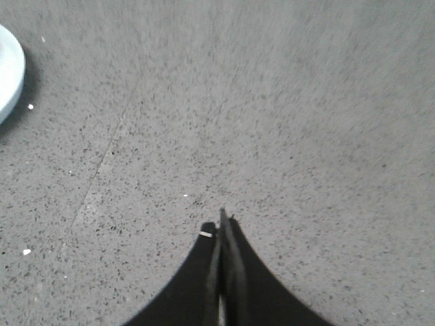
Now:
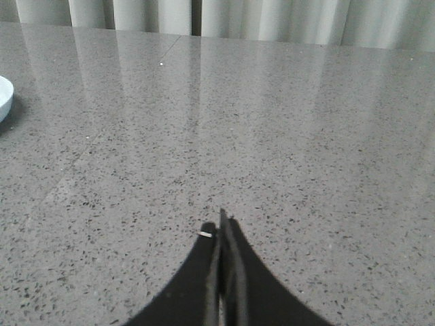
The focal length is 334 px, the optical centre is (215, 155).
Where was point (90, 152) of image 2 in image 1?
[113, 152]
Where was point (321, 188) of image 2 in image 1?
[335, 220]
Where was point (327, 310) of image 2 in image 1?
out of view
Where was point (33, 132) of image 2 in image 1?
[52, 116]
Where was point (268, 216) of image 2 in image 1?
[280, 256]
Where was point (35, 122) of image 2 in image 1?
[51, 99]
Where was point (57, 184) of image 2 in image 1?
[85, 199]
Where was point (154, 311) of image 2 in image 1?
on the gripper
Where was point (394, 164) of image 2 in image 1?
[413, 190]
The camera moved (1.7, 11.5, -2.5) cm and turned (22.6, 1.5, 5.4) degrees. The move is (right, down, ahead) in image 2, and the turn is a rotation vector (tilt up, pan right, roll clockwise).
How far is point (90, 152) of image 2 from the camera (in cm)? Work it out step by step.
Match in image 1: (113, 152)
Lens distortion: small
With the camera's turn undone = (113, 152) rotated by (-22.6, -1.5, -5.4) degrees = (101, 302)
Parallax in y = 302 - 152 = 150 px
Pixels from centre = 302 - 155 = 147 px
Depth = (focal length × move down - pixels from centre × move ahead) / parallax = (334 × 11.5 - 147 × (-2.5)) / 150 = (3841 - (-367.5)) / 150 = 4208.5 / 150 = 28.1 cm
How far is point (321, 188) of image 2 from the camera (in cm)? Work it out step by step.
Match in image 1: (335, 220)
Lens distortion: small
With the camera's turn undone = (335, 220) rotated by (-22.6, -1.5, -5.4) degrees = (358, 361)
Parallax in y = 361 - 188 = 173 px
Pixels from centre = 361 - 155 = 206 px
Depth = (focal length × move down - pixels from centre × move ahead) / parallax = (334 × 11.5 - 206 × (-2.5)) / 173 = (3841 - (-515)) / 173 = 4356 / 173 = 25.2 cm
